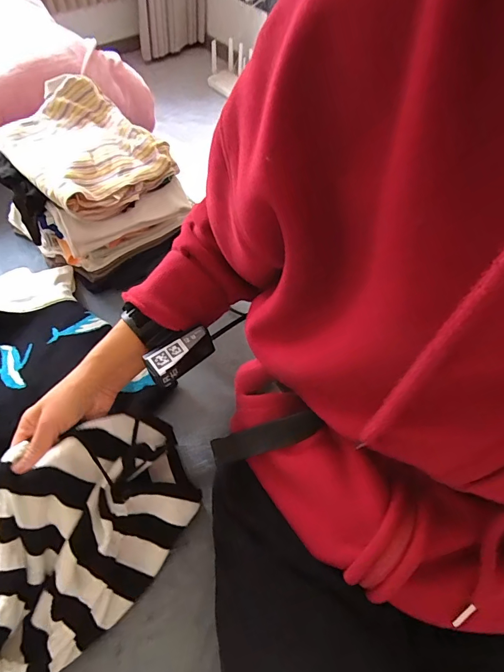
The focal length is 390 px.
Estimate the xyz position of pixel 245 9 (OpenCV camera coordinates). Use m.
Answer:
(-0.059, -1.504, 1.937)

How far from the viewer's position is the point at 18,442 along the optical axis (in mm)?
340

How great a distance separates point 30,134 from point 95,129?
10.0cm

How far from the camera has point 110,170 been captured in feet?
1.756

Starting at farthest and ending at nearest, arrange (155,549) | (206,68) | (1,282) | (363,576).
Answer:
(206,68), (1,282), (155,549), (363,576)

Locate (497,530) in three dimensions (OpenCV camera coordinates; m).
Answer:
(0.166, 0.138, 0.296)

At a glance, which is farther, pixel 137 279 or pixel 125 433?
pixel 137 279

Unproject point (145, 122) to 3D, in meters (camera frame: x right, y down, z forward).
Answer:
(-0.255, -0.482, 0.900)

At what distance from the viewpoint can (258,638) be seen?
1.021 ft

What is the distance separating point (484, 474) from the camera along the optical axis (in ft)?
0.746

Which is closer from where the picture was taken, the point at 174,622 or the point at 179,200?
the point at 174,622

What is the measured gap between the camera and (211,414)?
51.4 centimetres

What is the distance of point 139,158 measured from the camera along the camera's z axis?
561 millimetres

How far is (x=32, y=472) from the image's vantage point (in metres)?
0.329

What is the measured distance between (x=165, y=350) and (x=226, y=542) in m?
0.182

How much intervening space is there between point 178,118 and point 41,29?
904mm

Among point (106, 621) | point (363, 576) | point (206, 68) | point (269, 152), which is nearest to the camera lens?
point (269, 152)

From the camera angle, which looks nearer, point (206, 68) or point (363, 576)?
point (363, 576)

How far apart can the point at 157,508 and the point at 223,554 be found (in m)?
0.101

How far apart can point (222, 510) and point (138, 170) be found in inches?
18.09

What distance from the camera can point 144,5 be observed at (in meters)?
2.004

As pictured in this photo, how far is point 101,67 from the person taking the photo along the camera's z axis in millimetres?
790

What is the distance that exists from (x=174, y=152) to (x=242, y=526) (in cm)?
199.9
